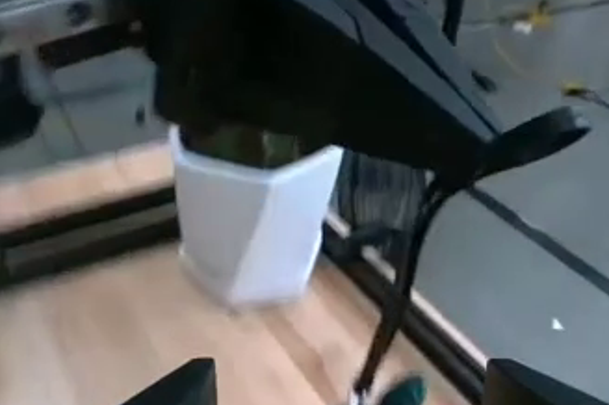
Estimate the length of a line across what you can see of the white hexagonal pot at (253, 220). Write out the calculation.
Actual span ≈ 11.4 cm
Edges: (179, 215), (319, 230)
Span in the image = √((319 − 179)² + (230 − 215)²) = 141 px
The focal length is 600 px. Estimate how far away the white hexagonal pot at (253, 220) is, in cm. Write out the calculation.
Depth = focal length × actual span ÷ span in the image = 600 × 11.4 ÷ 141 = 48.5 cm
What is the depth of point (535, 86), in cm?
304.2
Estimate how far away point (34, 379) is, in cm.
45.1
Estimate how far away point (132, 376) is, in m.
0.46
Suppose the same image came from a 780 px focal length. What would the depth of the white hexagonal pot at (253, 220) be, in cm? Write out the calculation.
Depth = focal length × actual span ÷ span in the image = 780 × 11.4 ÷ 141 = 63.1 cm
